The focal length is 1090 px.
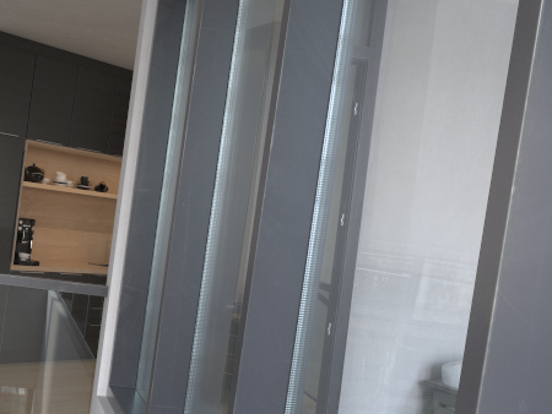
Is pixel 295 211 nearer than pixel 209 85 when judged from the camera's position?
Yes

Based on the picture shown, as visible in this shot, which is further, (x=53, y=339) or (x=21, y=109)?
(x=21, y=109)

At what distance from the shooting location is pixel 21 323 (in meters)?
4.94

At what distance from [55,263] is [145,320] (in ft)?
16.9

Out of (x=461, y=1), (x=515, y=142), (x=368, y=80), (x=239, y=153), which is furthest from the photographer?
(x=239, y=153)

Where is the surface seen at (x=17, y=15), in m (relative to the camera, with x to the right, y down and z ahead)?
(-1.83, -1.35, 7.77)

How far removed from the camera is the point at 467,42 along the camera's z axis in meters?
1.83

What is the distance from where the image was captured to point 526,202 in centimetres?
132

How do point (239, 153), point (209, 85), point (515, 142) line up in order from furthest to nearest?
point (209, 85), point (239, 153), point (515, 142)

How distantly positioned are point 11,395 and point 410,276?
135 inches

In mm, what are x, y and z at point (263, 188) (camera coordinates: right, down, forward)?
(-30, -43, 2519)

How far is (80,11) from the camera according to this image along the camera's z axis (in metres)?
7.27

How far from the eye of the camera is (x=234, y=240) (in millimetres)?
3320

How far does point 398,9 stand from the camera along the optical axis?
218cm

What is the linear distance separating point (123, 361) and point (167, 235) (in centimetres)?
69

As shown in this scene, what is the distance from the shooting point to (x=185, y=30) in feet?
15.9

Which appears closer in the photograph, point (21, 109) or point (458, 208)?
point (458, 208)

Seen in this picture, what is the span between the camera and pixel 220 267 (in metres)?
3.47

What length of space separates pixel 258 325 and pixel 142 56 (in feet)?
8.79

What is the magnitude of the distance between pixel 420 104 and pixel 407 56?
0.14 m

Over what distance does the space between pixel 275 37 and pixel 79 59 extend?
6581 millimetres

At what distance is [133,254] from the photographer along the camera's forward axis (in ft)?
16.1

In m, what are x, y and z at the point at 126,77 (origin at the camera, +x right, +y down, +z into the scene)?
(-1.37, -1.18, 10.06)
